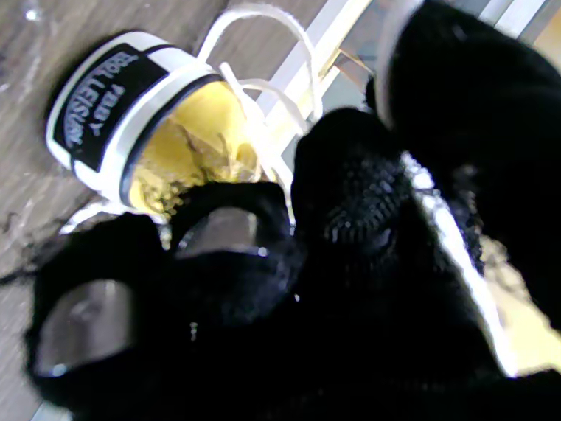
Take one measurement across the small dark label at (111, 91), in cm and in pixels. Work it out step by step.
Real span ≈ 4.3 cm
Edge pixels: (69, 151), (140, 52)
Apparent span = sqrt((140 - 69)^2 + (151 - 52)^2) = 122 px
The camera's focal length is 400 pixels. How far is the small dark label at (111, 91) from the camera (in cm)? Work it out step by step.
Depth = focal length * real span / apparent span = 400 * 4.3 / 122 = 14.1 cm
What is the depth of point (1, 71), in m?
0.10
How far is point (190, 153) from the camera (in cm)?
14.1
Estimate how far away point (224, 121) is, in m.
0.15
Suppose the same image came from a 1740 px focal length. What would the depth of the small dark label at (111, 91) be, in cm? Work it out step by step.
Depth = focal length * real span / apparent span = 1740 * 4.3 / 122 = 61.3 cm
